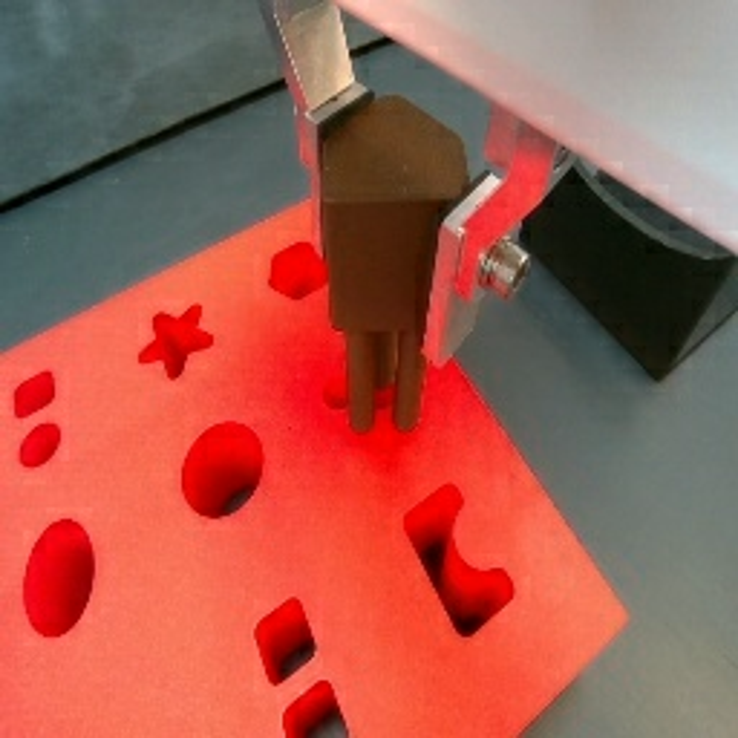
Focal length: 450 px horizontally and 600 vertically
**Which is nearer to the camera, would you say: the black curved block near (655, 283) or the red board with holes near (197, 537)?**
The red board with holes

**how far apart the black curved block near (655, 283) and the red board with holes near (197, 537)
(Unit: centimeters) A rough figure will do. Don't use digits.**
Twenty-five centimetres

